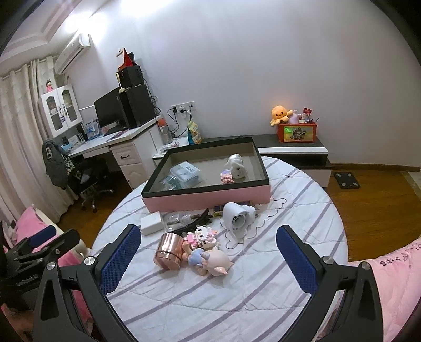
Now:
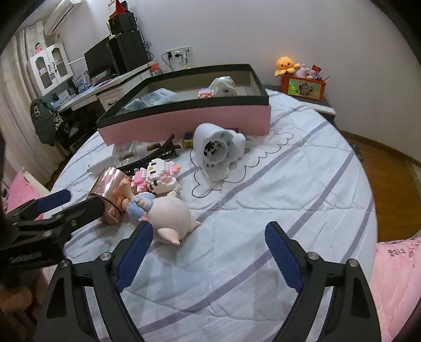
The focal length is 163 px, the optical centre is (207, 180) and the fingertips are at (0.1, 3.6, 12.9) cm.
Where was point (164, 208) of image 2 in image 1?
[217, 256]
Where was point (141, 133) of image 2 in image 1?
[180, 205]
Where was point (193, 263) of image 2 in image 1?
[232, 284]
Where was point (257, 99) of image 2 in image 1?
[261, 181]
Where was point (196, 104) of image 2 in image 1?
[221, 187]
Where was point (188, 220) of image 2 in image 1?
[228, 262]
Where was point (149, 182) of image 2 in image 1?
[200, 242]
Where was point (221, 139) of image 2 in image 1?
[242, 213]
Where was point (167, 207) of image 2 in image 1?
[218, 256]
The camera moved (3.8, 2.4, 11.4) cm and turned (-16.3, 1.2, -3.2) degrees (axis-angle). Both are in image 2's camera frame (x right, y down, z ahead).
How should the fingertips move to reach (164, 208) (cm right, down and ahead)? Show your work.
Same point in image 1: (217, 256)
Lens distortion: small
With the camera's turn undone = (217, 256) rotated by (16.3, -1.2, 3.2) degrees = (210, 205)
Parallax in x = 210 - 164 = 46 px
Pixels from centre = 210 - 207 = 3 px
Depth = (focal length × move right - pixels from centre × move ahead) / parallax = (163 × 3.8 - 3 × 11.4) / 46 = (619.4 - 34.2) / 46 = 585.2 / 46 = 12.7 cm
Right of the camera = (x - centre x) × depth / focal length = (164 - 207) × 12.7 / 163 = -3.4 cm
Down from the camera = (y - centre y) × depth / focal length = (208 - 180) × 12.7 / 163 = 2.2 cm
From the fingertips = (right, down, depth) - fingertips = (-3.4, 2.2, 12.7) - (0.1, 3.6, 12.9) = (-3.5, -1.4, -0.2) cm
Between the fingers? maybe
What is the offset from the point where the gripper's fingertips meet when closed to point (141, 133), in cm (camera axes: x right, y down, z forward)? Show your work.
Same point in image 1: (180, 205)
Lens distortion: too large to triangulate
Depth by eye ≈ 23.2 cm
Right of the camera ≈ -10.2 cm
Down from the camera ≈ -7.3 cm
From the fingertips = (right, down, depth) - fingertips = (-10.2, -7.3, 23.2) - (0.1, 3.6, 12.9) = (-10.3, -10.9, 10.3) cm
Between the fingers? no
